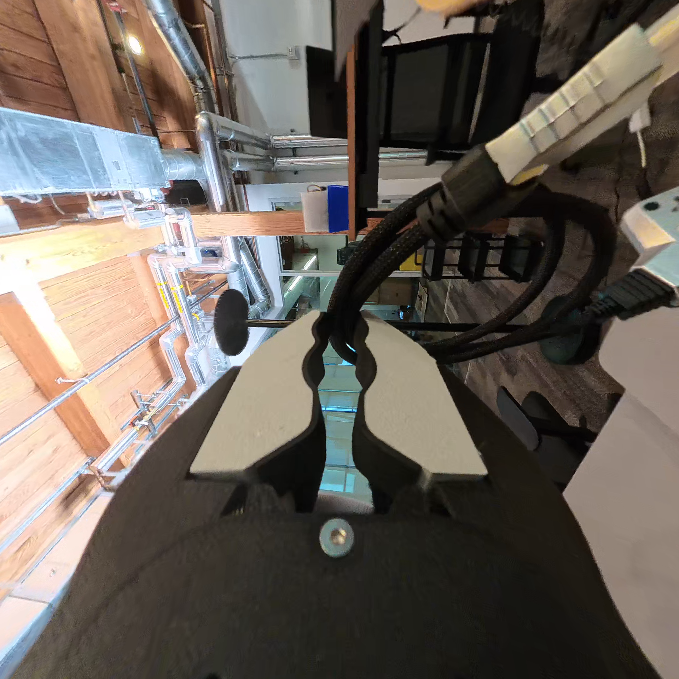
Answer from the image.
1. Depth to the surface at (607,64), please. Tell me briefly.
0.2 feet from the camera.
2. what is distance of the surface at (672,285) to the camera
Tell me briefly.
Around 0.4 feet.
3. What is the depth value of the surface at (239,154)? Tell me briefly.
The depth is 9.7 feet.
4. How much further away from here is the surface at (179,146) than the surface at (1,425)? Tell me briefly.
Roughly 4.5 feet farther from the camera.
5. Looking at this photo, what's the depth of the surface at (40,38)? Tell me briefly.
I'd estimate 6.6 feet.
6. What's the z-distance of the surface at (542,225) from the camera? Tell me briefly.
Somewhere near 6.0 feet.
